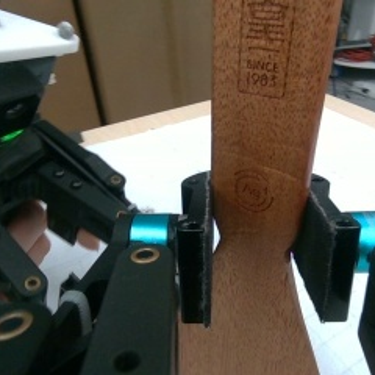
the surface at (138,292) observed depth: 0.059 m
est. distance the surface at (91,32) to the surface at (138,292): 1.789 m
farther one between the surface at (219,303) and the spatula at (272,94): the surface at (219,303)
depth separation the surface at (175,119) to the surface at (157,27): 1.173 m
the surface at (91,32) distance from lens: 1.625 m
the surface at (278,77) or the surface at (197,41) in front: the surface at (278,77)
